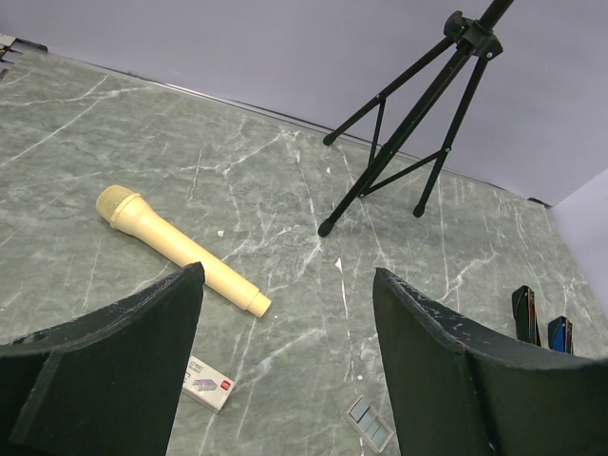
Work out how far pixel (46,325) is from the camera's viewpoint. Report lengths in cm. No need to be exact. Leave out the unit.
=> 36
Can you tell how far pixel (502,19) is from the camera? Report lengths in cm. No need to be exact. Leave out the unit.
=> 60
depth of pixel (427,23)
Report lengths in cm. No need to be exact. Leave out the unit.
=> 59
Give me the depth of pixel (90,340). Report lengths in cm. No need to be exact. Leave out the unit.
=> 8
